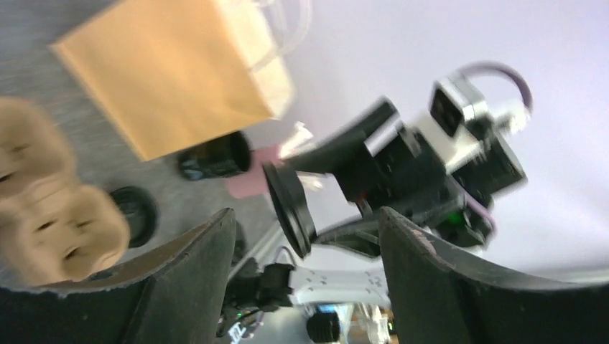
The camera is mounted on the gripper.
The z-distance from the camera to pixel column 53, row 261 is 319mm.
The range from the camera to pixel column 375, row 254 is 291mm.
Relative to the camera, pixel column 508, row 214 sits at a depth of 775mm.
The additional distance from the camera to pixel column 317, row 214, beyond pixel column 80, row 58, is 482mm.
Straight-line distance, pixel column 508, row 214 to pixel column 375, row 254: 652mm.
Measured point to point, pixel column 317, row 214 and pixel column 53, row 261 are 676mm apart.
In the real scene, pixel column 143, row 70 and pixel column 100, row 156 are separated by 151mm, point to point.
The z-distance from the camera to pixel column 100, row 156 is 470mm.
